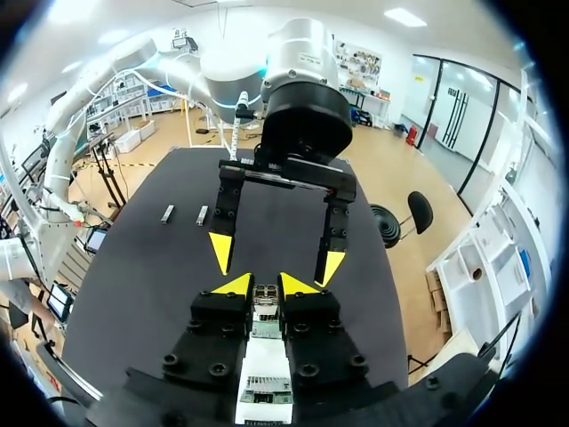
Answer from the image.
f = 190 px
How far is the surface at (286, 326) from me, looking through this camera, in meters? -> about 0.069 meters
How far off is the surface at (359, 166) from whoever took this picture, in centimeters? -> about 209.4 centimeters
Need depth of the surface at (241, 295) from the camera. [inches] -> about 3.3 inches
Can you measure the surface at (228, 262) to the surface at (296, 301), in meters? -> about 0.091 meters
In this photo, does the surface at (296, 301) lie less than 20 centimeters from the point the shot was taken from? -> yes
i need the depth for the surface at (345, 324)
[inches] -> about 10.0 inches
